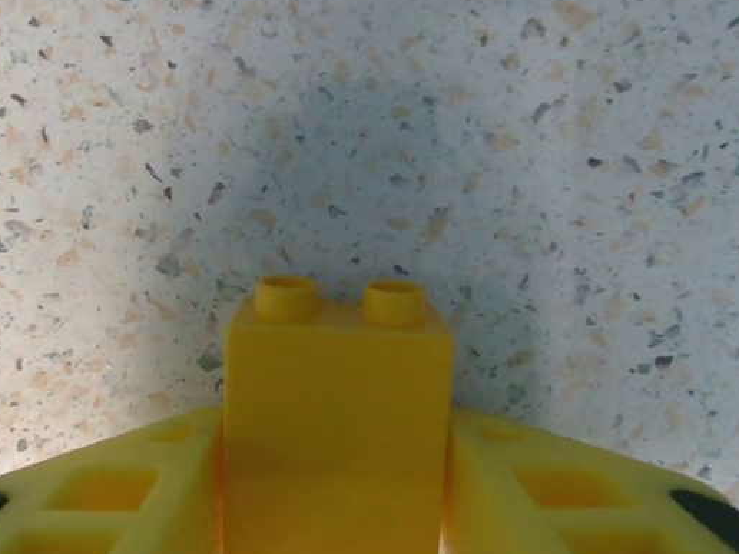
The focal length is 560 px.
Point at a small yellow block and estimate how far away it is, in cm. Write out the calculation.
Position in the image: (337, 377)
Opposite edges: (224, 418), (449, 426)
Apparent size = √((449 − 224)² + (426 − 418)²) = 225 px
Physical size ≈ 3.1 cm
Depth = focal length × physical size / apparent size = 560 × 3.1 / 225 = 7.7 cm
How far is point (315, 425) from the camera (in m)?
0.08
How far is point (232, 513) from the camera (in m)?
0.08
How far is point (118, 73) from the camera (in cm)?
8.8
